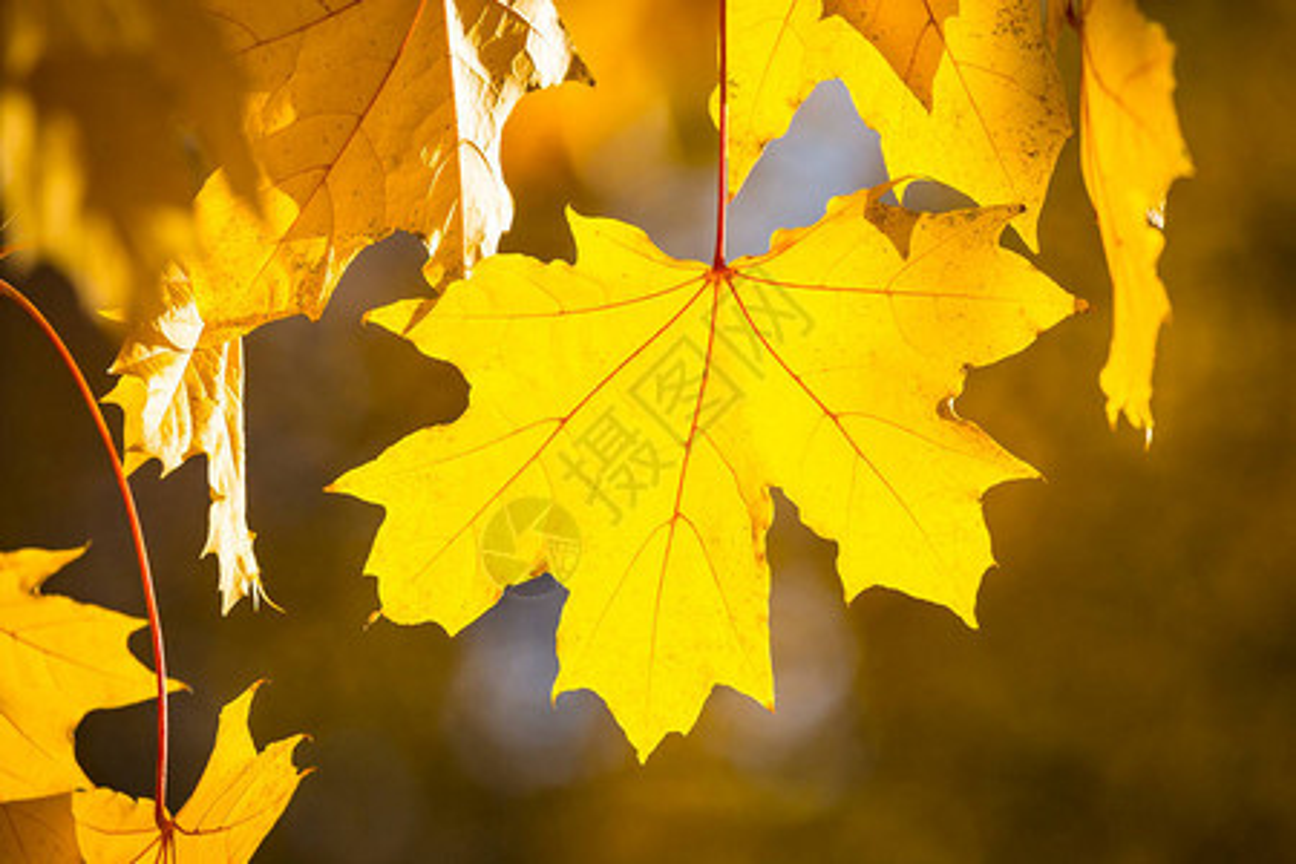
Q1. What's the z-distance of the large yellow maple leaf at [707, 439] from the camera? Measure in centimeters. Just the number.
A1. 38.3

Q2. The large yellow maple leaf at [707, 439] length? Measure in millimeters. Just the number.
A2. 150

